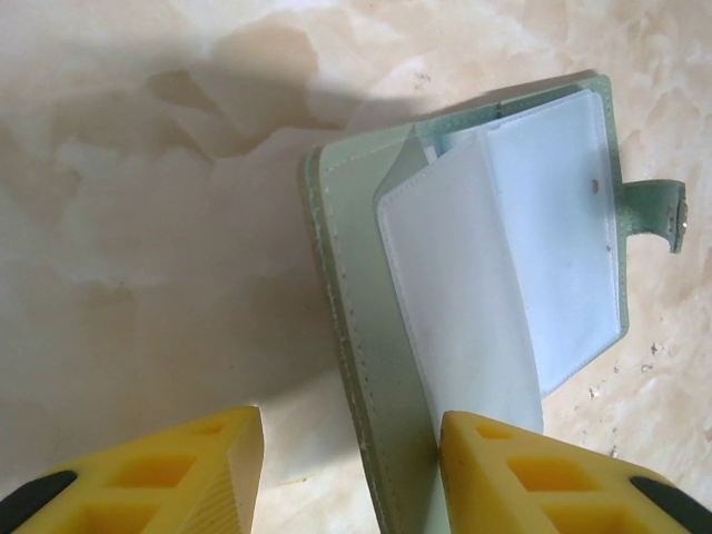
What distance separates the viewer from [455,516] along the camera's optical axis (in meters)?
0.082

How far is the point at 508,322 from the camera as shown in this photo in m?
0.127

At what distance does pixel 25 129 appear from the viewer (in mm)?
82

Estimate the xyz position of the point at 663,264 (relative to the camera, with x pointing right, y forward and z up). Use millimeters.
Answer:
(142, 196, 3)

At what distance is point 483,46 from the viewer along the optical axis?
0.431ft

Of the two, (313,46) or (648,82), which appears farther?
(648,82)

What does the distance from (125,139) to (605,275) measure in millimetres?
159

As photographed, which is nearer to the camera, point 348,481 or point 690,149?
point 348,481

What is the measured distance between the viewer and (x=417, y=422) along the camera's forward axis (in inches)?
3.62

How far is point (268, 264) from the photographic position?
109 millimetres

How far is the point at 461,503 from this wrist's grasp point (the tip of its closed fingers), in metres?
0.026

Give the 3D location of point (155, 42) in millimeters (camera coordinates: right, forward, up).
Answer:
(-40, 90, 48)

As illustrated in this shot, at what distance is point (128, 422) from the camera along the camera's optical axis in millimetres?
98

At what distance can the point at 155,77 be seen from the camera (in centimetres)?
9.1

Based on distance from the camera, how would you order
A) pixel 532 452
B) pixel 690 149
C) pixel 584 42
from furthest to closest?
pixel 690 149
pixel 584 42
pixel 532 452

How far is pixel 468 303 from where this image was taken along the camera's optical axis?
0.363ft

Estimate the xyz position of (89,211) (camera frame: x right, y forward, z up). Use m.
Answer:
(-0.053, 0.089, 0.012)

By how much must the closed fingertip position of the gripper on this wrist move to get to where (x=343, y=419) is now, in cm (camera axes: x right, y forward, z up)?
(-0.2, 3.1, -0.8)

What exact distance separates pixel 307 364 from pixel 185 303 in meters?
0.036

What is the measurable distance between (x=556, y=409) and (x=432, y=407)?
0.102 meters

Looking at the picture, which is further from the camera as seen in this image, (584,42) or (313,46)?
(584,42)

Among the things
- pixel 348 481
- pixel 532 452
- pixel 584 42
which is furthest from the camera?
pixel 584 42

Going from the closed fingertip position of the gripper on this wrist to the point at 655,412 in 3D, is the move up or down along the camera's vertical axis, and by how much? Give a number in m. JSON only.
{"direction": "down", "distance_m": 0.034}

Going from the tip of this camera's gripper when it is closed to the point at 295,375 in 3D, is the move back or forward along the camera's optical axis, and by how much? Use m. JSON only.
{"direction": "forward", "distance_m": 0.022}

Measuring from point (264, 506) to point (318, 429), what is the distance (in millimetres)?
24

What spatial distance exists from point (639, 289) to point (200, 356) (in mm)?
183
